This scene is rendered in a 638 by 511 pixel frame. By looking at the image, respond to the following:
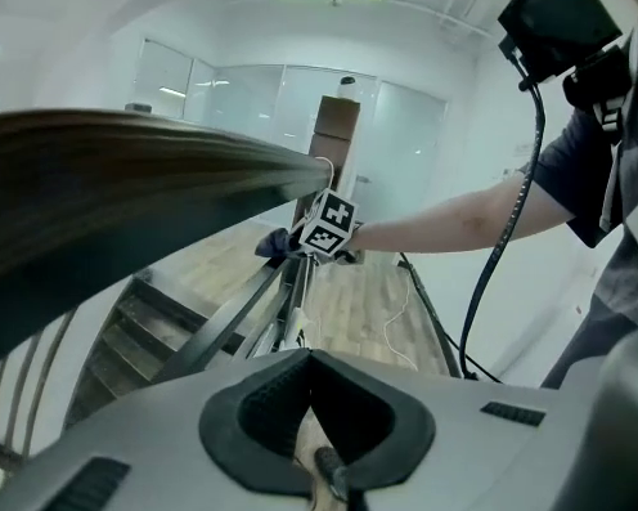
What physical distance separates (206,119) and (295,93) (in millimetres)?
1462

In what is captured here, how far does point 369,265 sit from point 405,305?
0.778 m

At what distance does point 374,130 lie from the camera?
2.153 metres

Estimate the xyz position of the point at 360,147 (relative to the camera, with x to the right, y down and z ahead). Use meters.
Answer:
(0.539, -1.367, 2.263)

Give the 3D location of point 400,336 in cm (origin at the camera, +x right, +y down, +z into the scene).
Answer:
(66.8, 65.7, 146.0)

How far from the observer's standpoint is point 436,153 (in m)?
2.106

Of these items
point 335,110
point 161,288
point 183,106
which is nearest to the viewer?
point 335,110

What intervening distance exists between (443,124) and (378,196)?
1260mm

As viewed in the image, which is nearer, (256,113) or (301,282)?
(301,282)

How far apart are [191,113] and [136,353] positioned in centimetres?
305.7

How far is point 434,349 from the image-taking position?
1.389m

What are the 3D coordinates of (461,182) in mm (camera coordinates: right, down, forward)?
(1628, -833, 1889)

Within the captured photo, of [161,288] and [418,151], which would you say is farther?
[418,151]

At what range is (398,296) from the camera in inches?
78.53

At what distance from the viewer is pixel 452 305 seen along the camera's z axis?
155.9 centimetres

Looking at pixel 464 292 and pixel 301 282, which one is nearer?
pixel 301 282

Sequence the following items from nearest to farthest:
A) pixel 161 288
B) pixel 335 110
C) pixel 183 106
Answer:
1. pixel 335 110
2. pixel 161 288
3. pixel 183 106

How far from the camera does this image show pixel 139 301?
1142 millimetres

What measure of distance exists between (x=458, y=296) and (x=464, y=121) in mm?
2153

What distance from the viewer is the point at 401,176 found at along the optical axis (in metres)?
2.307

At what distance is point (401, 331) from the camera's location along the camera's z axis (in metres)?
1.516

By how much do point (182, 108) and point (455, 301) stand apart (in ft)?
13.187

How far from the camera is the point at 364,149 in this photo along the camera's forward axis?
2265mm
